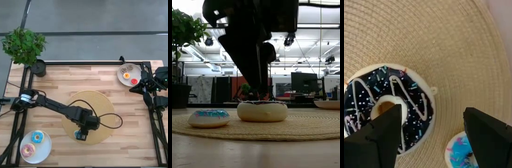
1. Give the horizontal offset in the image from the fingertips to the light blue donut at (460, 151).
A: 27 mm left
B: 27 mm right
B
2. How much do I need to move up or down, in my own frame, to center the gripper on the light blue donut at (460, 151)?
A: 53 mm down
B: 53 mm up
A
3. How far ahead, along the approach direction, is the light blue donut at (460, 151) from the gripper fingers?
17 mm
